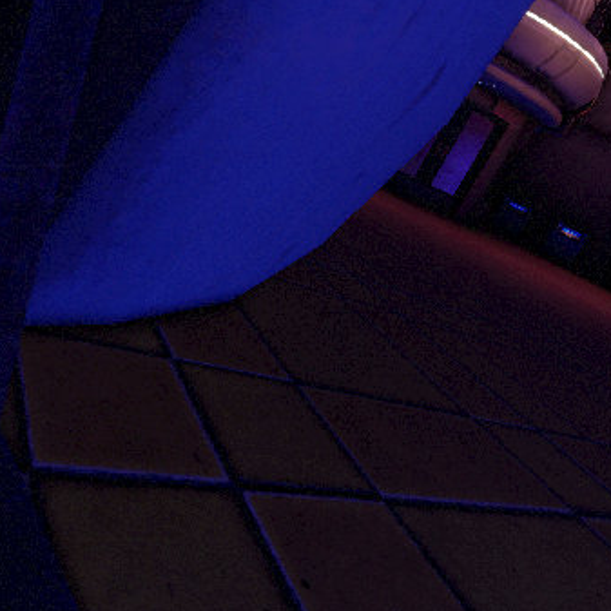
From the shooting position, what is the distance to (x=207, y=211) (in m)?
1.30

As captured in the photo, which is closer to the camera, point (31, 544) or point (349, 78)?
point (31, 544)

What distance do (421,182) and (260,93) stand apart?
1339 cm

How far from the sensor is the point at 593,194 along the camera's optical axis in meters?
19.7

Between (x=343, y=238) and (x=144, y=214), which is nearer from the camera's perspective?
(x=144, y=214)

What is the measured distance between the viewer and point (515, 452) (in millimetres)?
2365

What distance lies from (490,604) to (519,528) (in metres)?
0.44

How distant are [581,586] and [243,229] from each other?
123cm

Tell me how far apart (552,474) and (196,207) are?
5.66 feet

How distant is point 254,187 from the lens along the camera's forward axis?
4.39ft

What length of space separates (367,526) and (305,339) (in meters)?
0.92

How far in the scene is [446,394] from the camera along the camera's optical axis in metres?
2.55

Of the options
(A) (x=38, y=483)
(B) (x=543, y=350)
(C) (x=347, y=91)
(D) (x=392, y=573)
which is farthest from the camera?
(B) (x=543, y=350)

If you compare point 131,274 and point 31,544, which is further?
point 131,274

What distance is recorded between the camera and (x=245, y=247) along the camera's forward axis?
5.39 feet

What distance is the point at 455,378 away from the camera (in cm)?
282

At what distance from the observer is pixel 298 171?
1.44 metres

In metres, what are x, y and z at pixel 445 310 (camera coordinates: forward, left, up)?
(4.08, -0.87, 0.00)

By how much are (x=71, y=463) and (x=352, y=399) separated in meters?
1.10

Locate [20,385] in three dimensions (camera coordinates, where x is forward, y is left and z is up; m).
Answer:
(1.15, 0.59, -0.16)

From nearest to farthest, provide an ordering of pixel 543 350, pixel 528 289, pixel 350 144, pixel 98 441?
pixel 98 441, pixel 350 144, pixel 543 350, pixel 528 289

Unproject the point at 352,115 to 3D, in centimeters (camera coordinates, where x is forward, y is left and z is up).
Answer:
(138, -11, 46)

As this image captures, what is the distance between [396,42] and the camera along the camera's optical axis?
4.00 ft
